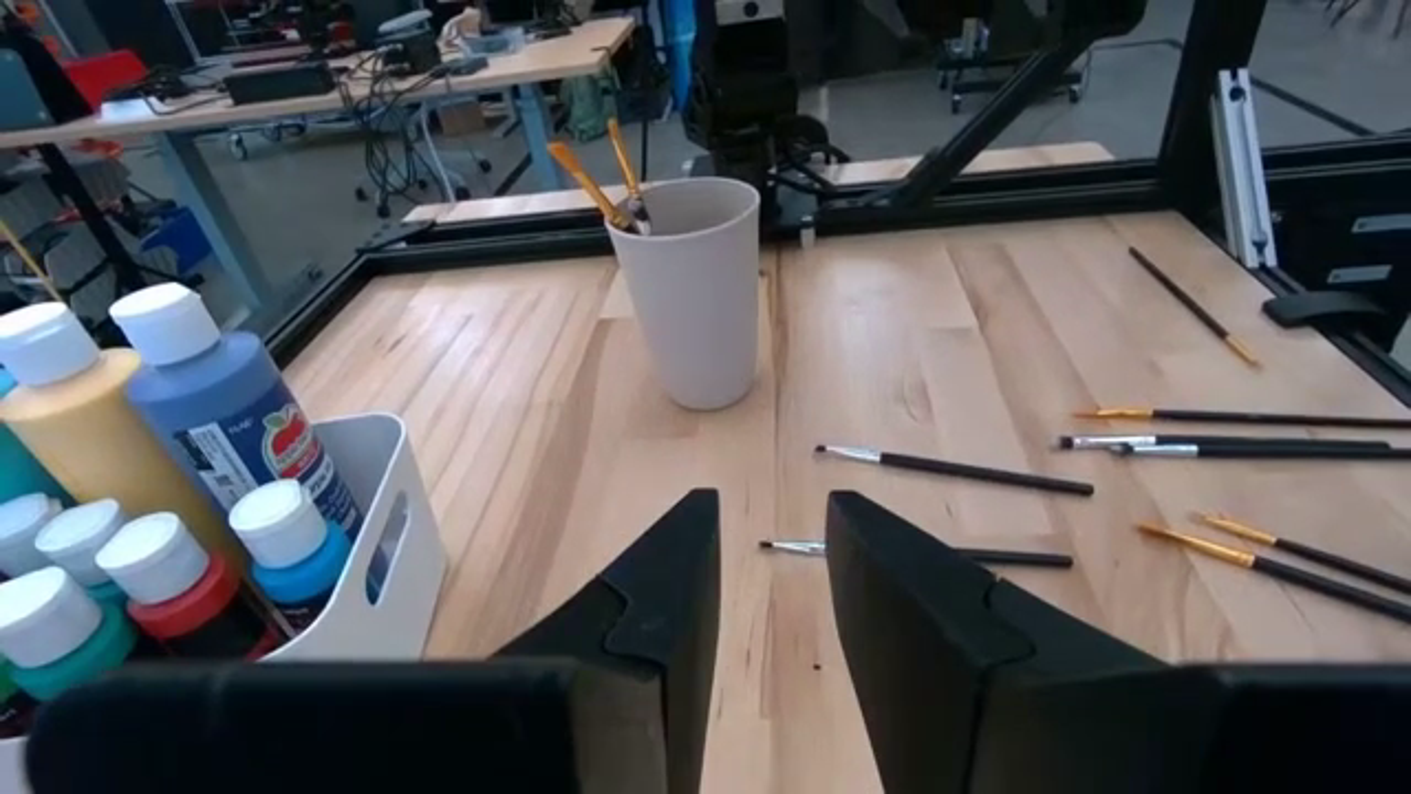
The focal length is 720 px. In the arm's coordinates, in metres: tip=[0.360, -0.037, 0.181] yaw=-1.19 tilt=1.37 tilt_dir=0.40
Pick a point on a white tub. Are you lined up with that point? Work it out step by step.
White tub: pixel (375, 563)
Spot straight below the gripper: below the picture
Offset right in the picture ~ -0.159 m
Offset up in the picture ~ 0.126 m
Picture right, in the arm's axes = (cos(yaw), sin(yaw)) = (cos(-1.19), sin(-1.19)) = (0.372, -0.928)
Picture up, in the arm's axes = (-sin(yaw), cos(yaw)) = (0.928, 0.372)
Move = offset right * picture right + offset up * picture up = -0.159 * (0.372, -0.928) + 0.126 * (0.928, 0.372) = (0.058, 0.194) m
Target = tip + move = (0.360, -0.037) + (0.058, 0.194) = (0.418, 0.157) m
Distance to move = sqrt(0.058**2 + 0.194**2) = 0.202 m
Lined up (within 0.02 m)? 0.202 >= 0.02, so no
